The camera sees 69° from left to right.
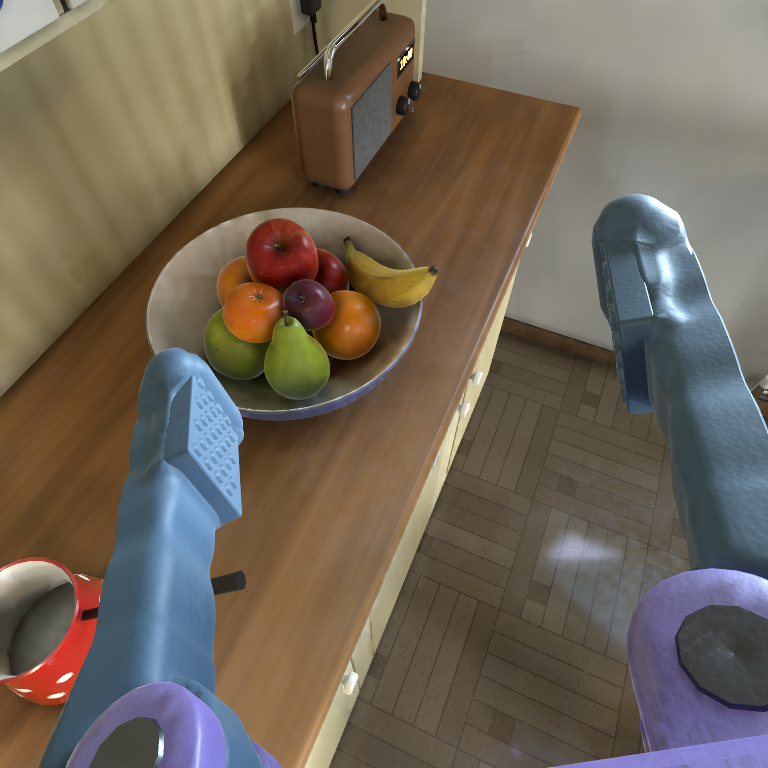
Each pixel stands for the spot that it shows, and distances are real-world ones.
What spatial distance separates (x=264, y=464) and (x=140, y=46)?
503 millimetres

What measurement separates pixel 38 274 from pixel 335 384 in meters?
0.35

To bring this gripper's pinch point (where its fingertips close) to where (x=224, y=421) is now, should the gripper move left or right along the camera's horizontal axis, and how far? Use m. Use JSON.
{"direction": "left", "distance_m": 0.042}

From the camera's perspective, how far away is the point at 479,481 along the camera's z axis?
1504 millimetres

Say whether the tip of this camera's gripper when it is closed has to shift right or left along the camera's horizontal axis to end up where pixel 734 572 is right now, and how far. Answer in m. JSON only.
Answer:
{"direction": "right", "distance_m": 0.032}

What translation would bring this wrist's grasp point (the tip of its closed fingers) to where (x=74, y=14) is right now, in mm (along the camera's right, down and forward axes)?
(-228, -255, 270)

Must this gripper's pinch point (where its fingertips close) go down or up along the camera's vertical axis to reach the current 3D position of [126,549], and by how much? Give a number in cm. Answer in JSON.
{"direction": "down", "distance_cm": 4.1}

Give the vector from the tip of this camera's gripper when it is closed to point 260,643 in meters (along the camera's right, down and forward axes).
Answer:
(-0.112, 0.242, 0.355)

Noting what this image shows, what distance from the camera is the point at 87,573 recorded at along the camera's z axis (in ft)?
1.72

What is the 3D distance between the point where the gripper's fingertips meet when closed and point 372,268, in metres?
0.50

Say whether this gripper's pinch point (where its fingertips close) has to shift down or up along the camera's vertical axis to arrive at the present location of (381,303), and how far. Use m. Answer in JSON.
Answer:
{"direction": "up", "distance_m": 0.073}

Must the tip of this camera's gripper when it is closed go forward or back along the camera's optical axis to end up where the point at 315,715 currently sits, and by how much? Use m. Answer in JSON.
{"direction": "forward", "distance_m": 0.326}

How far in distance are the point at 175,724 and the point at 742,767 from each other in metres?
0.06

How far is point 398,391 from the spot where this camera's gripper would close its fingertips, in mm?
504

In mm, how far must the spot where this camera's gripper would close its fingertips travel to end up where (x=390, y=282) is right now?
449

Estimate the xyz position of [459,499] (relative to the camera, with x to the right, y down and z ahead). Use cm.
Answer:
(20.0, 30.6, 147.6)

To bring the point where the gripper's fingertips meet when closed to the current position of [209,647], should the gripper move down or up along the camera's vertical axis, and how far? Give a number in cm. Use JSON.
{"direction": "down", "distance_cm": 5.6}

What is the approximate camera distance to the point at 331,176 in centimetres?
79.4

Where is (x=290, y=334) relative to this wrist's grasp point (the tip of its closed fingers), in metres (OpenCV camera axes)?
(-0.092, -0.033, 0.393)

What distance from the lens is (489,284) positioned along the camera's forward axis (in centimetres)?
73.2
